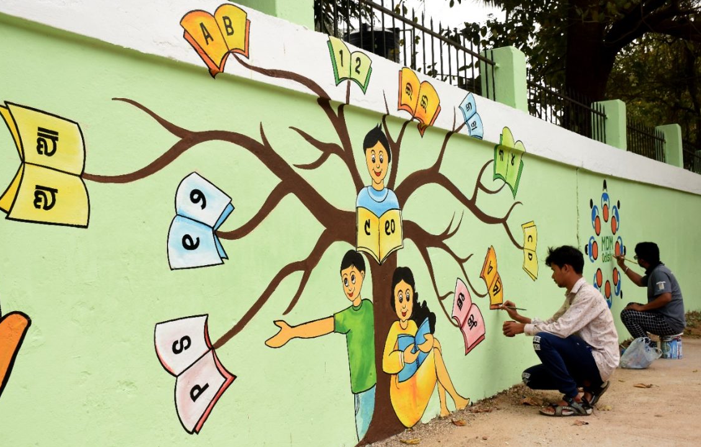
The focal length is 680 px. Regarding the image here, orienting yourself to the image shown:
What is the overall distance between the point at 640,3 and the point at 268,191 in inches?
328

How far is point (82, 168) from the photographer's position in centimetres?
258

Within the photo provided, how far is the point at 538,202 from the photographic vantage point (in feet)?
20.8

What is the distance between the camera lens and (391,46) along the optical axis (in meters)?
4.81

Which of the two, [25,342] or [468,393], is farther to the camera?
[468,393]

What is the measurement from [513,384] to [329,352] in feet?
8.29

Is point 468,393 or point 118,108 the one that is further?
point 468,393

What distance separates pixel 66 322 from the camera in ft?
8.19

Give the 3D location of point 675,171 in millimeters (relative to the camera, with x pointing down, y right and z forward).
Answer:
(-811, 5022, 10558)

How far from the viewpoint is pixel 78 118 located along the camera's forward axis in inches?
101

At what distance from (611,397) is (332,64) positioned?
3637 millimetres

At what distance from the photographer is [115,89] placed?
273cm

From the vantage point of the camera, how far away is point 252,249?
332cm

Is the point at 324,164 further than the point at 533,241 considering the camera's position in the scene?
No

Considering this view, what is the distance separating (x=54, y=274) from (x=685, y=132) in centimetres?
1952

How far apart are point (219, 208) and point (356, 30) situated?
6.77 feet

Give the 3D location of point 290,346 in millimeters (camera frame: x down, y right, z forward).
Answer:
(626, -306, 3487)

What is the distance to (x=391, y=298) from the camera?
14.1ft

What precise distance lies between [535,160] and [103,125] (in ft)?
14.7

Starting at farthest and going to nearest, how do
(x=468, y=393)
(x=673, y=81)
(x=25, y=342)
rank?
(x=673, y=81)
(x=468, y=393)
(x=25, y=342)

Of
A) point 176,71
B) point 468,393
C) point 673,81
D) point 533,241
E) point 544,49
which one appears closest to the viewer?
point 176,71

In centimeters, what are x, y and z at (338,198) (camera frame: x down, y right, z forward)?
(-14, -7, 391)

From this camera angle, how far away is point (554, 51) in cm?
1236
